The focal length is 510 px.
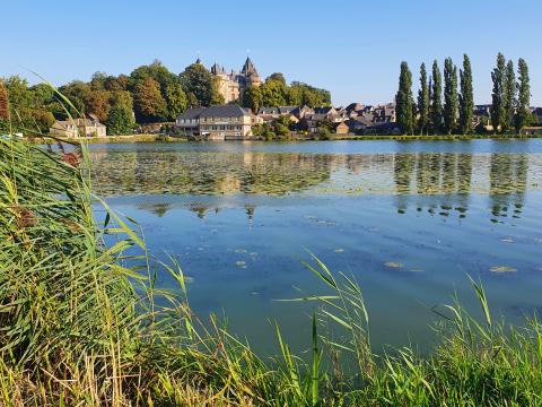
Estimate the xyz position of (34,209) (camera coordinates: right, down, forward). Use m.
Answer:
(-2.02, 0.05, 4.41)

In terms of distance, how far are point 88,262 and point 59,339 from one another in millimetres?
650

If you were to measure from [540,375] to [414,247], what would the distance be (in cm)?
716

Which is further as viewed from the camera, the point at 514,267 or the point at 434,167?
the point at 434,167

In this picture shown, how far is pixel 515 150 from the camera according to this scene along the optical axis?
49310 mm

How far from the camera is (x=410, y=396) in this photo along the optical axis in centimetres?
340

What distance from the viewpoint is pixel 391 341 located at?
5.88 m

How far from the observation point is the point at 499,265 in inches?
357

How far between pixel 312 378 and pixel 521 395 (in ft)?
4.74

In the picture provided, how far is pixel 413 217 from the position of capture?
1405 cm

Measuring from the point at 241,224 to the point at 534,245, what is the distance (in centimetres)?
690

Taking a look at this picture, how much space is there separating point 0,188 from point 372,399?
3297 mm

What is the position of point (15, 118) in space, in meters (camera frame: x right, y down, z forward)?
(-2.49, -0.83, 5.03)

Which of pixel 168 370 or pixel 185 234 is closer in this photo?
pixel 168 370

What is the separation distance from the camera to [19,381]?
3.54 metres

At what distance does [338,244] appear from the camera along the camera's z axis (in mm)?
10903

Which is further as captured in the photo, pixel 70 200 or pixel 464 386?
pixel 70 200

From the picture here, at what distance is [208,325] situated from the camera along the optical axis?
6.40 meters

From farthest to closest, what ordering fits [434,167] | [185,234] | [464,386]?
[434,167] → [185,234] → [464,386]

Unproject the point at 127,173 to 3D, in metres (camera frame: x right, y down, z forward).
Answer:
(-8.36, -1.74, 29.85)

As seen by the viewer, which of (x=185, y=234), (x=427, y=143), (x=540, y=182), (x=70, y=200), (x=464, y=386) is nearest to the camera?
(x=464, y=386)

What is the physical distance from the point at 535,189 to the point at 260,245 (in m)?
13.8

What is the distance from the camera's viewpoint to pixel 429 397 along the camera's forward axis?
3.74 m
